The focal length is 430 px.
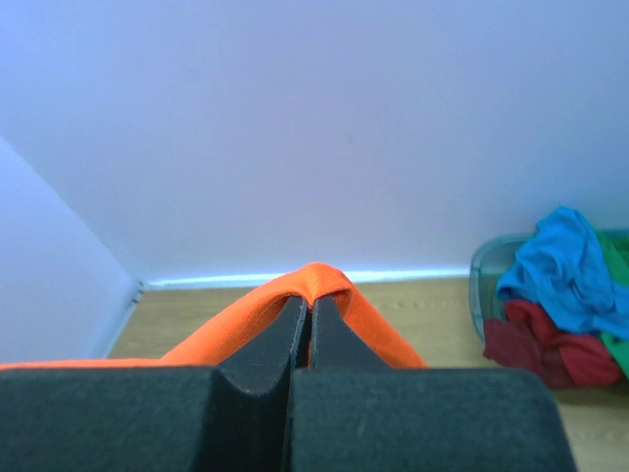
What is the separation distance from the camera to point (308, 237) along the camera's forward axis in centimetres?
87.4

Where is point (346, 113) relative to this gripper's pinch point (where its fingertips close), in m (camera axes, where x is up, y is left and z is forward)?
(0.211, -0.051, 0.511)

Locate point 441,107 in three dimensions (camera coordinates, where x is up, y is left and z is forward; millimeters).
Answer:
(190, -187, 623)

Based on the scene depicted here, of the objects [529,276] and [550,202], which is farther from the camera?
[550,202]

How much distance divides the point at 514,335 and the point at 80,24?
0.785 meters

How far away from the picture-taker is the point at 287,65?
2.041 feet

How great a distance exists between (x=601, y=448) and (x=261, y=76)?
0.714 metres

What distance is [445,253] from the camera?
832 mm

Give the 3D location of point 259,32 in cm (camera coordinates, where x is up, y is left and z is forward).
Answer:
(28.3, 7.6, 59.6)

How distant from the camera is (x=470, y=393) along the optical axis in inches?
1.25

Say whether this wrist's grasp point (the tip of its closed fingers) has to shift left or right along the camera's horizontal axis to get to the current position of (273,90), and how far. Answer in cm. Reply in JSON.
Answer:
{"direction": "left", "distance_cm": 6.2}

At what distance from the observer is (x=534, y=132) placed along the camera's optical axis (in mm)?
621

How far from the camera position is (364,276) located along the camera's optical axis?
907 millimetres

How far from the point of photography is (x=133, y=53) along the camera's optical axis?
65.6 centimetres

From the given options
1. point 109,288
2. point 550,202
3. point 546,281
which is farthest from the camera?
point 109,288

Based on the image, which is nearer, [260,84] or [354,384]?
[354,384]

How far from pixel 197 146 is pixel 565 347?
0.662 metres

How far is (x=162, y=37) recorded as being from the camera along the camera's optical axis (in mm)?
628

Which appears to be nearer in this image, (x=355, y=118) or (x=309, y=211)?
(x=355, y=118)

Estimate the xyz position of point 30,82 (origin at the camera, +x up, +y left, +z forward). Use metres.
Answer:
(0.258, 0.477, 0.730)

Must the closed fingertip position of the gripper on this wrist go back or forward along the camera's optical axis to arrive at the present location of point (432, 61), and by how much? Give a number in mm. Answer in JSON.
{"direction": "forward", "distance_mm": 430}

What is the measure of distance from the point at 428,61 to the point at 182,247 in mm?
655

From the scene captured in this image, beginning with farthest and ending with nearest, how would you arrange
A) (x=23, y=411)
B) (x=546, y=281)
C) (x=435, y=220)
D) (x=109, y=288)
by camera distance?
(x=109, y=288) → (x=435, y=220) → (x=546, y=281) → (x=23, y=411)

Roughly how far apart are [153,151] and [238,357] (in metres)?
0.776

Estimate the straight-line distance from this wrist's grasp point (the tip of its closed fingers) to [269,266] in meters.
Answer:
0.819

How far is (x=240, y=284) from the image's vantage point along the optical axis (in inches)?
39.17

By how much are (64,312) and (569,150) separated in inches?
39.19
